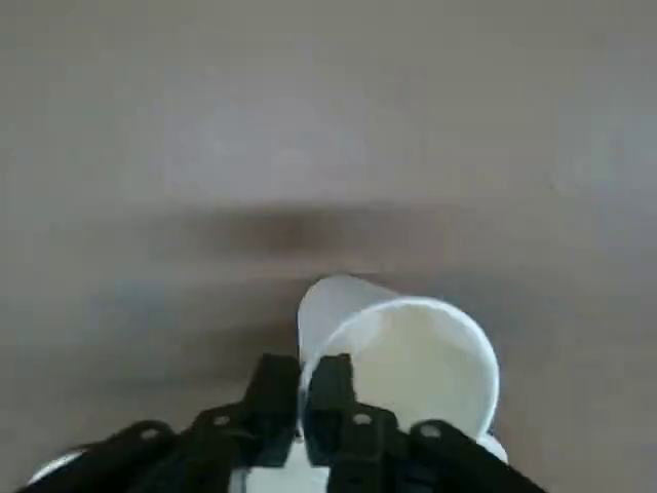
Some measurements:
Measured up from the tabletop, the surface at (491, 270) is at 0 cm.
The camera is 24 cm above the tabletop.
